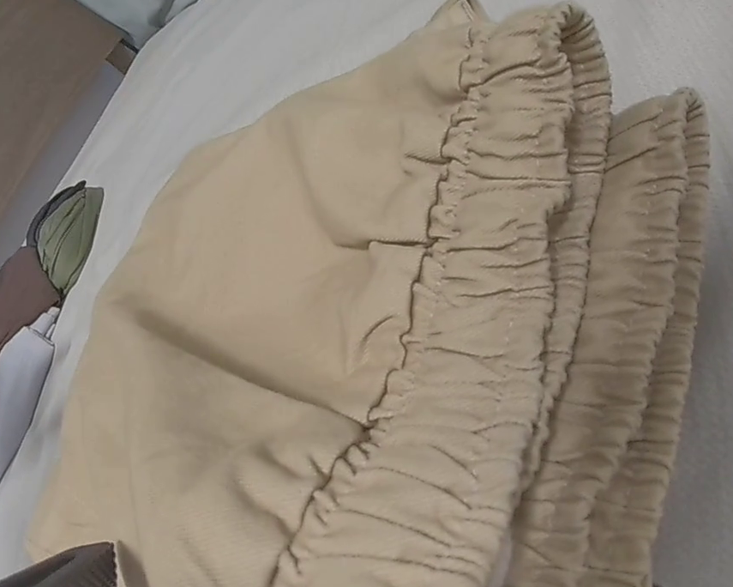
Operator: Which sits in front relative to the camera, the spot at (82, 222) or the spot at (85, 33)? Reply in plain English.
Robot: The closer one is the spot at (82, 222).
Operator: Depth difference? the spot at (135, 35) vs. the spot at (717, 439). No need to be exact. Reply in plain English.
Robot: 106 centimeters farther.
Operator: Taking depth into account, what's the distance between the spot at (667, 34) and the spot at (340, 64)? No need to be exact. Reply in plain English.
Robot: My estimate is 18 centimeters.
Operator: What is the true 3D distance from the spot at (51, 365) to the spot at (717, 439)? No need to be exact. Reply in plain English.
Robot: That's roughly 48 centimeters.
Operator: In this picture, how far from the camera is the spot at (51, 365)? No need to be exact. Reply in plain English.
Robot: Looks like 37 centimeters.
Operator: what depth is the spot at (340, 64) at
No need to be exact. Reply in plain English.
Robot: 25 centimeters from the camera.
